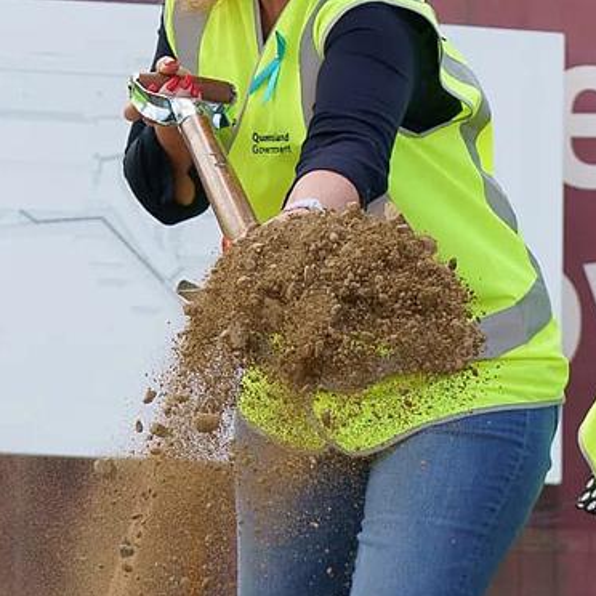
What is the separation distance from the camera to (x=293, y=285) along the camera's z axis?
526 cm

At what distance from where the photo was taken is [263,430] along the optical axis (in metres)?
6.37

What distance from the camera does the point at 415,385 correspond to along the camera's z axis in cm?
580

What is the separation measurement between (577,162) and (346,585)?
334cm

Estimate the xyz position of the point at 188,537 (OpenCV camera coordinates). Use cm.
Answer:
(-19, 42, 720)

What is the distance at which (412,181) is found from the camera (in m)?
6.00

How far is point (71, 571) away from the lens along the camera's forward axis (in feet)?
30.4

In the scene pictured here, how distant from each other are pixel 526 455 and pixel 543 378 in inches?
6.4

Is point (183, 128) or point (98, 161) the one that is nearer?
point (183, 128)

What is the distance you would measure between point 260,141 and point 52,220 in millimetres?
3489

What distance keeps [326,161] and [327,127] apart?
0.12 meters

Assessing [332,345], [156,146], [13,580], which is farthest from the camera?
[13,580]

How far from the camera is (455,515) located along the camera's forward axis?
229 inches

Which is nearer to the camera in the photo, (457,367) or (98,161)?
(457,367)

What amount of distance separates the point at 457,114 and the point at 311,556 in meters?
0.75

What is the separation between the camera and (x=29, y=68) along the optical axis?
9.64 meters

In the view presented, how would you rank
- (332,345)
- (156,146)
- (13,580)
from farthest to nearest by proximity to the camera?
(13,580)
(156,146)
(332,345)

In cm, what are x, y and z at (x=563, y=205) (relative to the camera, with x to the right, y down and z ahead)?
(62, -21, 959)

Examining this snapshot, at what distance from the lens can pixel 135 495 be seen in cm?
725

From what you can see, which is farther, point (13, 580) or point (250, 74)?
point (13, 580)

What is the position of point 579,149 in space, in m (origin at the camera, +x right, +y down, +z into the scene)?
(0.66, -0.35, 9.65)

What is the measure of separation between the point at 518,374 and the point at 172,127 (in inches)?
25.1

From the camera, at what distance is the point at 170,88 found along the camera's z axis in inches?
239
